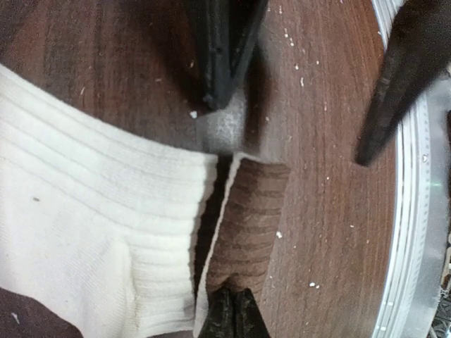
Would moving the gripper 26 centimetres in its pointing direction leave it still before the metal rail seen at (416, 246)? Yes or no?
No.
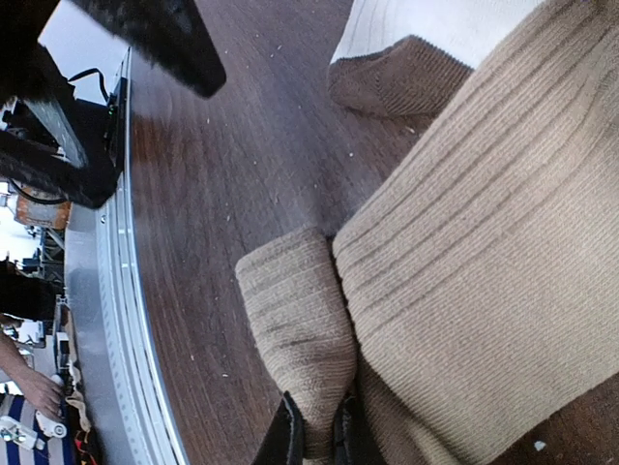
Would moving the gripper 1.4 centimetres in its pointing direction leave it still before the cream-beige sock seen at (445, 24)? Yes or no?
Yes.
